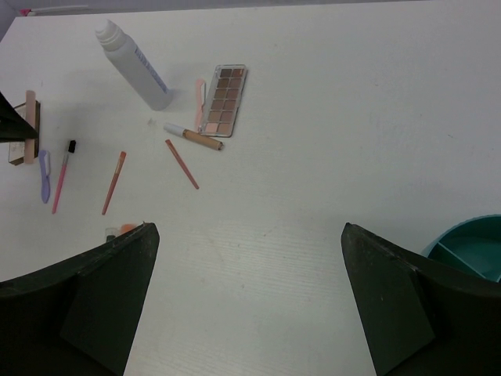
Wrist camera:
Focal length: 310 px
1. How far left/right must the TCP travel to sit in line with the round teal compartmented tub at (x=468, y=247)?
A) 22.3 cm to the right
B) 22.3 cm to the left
A
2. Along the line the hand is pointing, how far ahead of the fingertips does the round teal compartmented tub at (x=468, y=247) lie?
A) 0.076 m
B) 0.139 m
A
